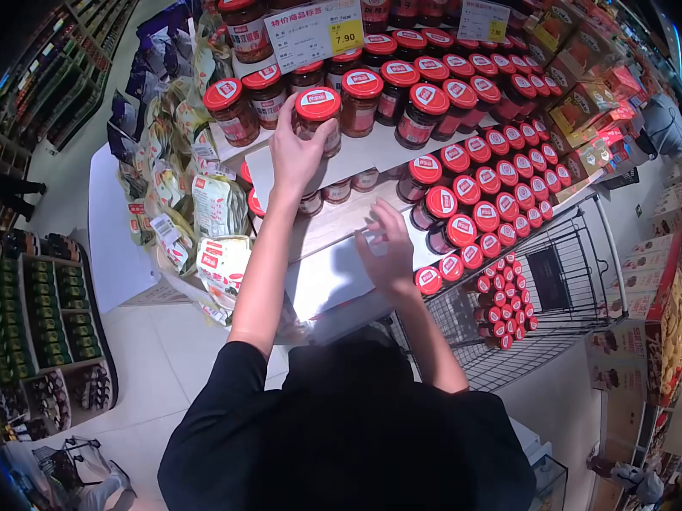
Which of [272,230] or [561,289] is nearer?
[272,230]

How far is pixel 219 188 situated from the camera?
0.42m

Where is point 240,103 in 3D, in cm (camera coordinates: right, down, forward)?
(-15.8, -23.9, 34.0)

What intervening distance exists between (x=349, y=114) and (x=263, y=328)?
0.37m

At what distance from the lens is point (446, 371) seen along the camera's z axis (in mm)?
382

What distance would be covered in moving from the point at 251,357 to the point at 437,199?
1.380 ft

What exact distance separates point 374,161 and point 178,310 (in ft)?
4.74

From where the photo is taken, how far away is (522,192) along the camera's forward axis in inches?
18.73

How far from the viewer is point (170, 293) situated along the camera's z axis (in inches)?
40.32

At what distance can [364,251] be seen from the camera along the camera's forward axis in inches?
15.06

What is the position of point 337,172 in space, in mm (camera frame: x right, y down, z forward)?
(-6, -145, 446)

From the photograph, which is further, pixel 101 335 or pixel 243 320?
pixel 101 335

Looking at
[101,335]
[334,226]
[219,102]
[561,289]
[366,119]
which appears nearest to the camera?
[219,102]

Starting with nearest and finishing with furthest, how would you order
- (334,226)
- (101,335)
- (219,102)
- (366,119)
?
(219,102), (366,119), (334,226), (101,335)

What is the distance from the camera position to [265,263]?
0.35 m

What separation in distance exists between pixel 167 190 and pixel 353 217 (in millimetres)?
404

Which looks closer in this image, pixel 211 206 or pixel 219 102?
pixel 219 102

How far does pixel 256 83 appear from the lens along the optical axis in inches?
12.45

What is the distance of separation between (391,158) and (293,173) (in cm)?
20.0

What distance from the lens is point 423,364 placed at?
0.39m

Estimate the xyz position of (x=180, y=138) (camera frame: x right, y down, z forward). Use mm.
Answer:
(-391, -288, 507)

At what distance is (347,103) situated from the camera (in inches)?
14.89

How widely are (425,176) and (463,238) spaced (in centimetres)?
13.7
